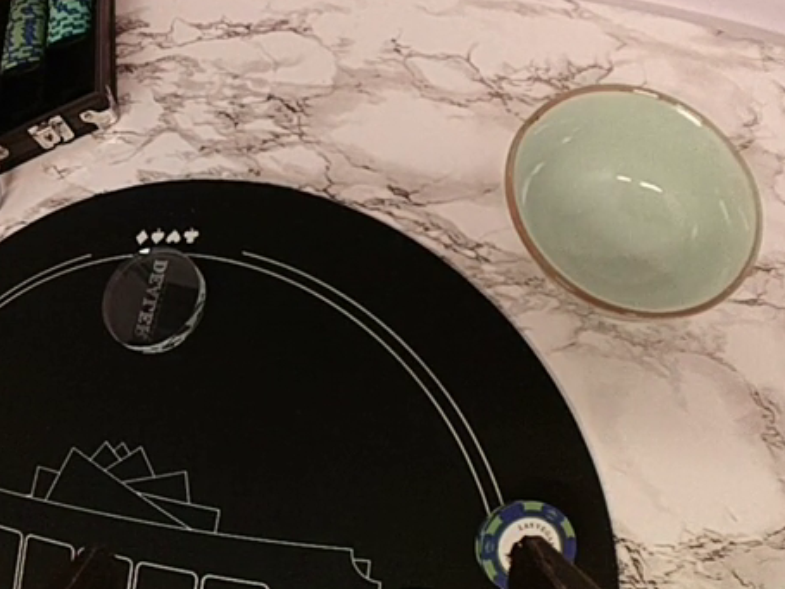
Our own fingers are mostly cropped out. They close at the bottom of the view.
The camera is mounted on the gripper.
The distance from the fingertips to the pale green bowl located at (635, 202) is 24.8 cm.
